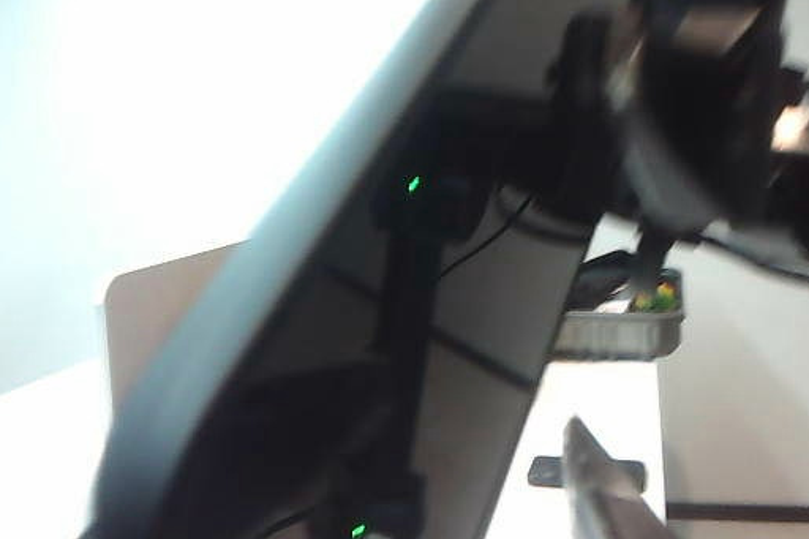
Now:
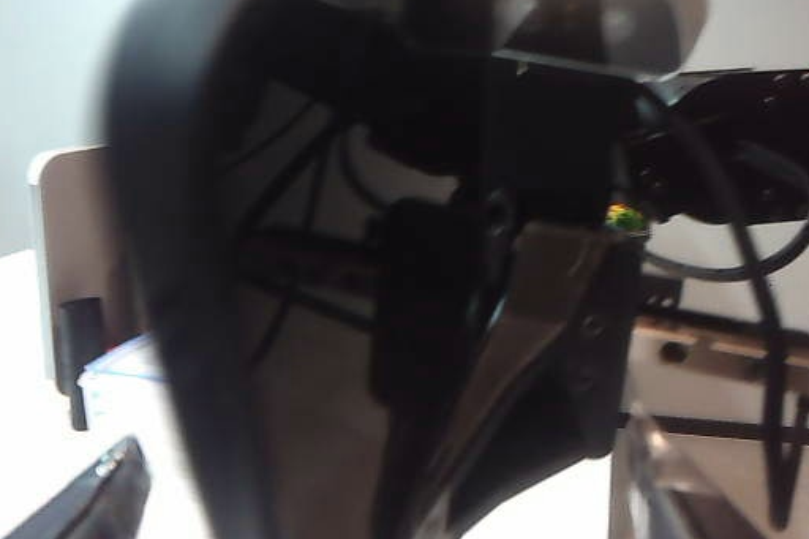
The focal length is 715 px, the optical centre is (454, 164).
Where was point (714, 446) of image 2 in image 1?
[773, 529]
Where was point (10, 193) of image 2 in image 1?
[54, 310]
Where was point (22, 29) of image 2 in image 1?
[67, 152]
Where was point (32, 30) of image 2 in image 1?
[76, 152]
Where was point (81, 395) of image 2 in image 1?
hidden
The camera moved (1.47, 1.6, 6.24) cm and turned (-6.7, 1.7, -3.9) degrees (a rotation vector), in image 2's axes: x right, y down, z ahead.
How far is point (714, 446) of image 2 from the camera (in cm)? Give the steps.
In image 1: (773, 529)
Lens distortion: small
Corrected for the turn = (773, 529) rotated by (6.7, -1.7, 3.9) degrees = (711, 444)
Disparity in x = 711 - 714 = -3 px, too small to triangulate
Depth by eye ≈ 217.0 cm
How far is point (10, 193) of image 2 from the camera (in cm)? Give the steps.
In image 1: (54, 310)
Lens distortion: small
Corrected for the turn = (54, 310) rotated by (6.7, -1.7, 3.9) degrees = (26, 198)
Disparity in x = 26 - 10 = 16 px
Pixels from centre = 26 - 454 = -428 px
Depth = (focal length * move right - pixels from centre * move ahead) / disparity = (715 * 1.47 - (-428) * 6.24) / 16 = (1051.05 - (-2670.72)) / 16 = 3721.77 / 16 = 232.6 cm
